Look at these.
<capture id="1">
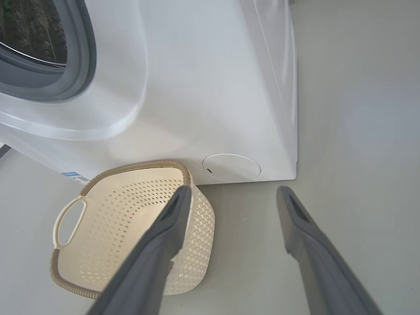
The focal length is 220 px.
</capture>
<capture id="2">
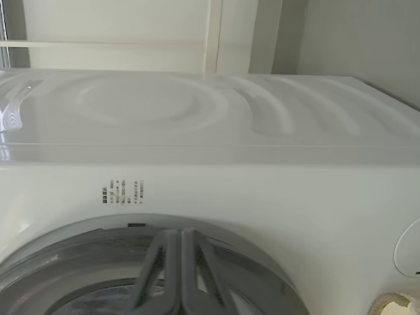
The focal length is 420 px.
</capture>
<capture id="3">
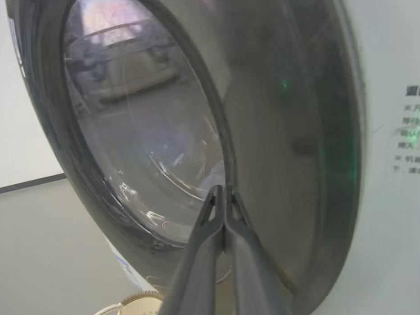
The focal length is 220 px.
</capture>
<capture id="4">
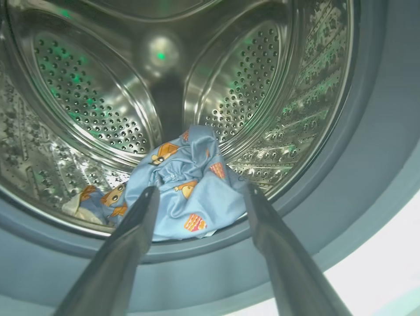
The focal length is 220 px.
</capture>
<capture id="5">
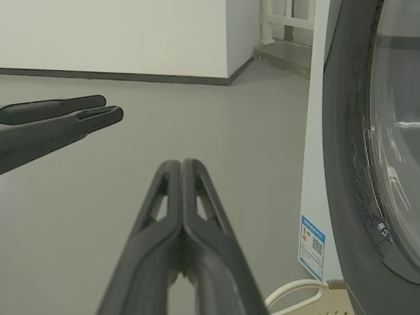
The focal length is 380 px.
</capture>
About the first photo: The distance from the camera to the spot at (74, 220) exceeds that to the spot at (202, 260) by 10cm.
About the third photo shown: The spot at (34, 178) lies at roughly 141cm from the camera.
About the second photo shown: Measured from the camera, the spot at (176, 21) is 115cm away.
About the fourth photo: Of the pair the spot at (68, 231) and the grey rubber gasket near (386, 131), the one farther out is the spot at (68, 231).
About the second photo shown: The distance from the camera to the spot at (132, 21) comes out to 114cm.
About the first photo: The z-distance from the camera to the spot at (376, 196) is 32cm.
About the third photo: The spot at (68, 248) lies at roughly 84cm from the camera.
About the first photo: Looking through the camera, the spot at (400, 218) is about 29cm away.
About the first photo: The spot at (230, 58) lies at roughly 20cm from the camera.
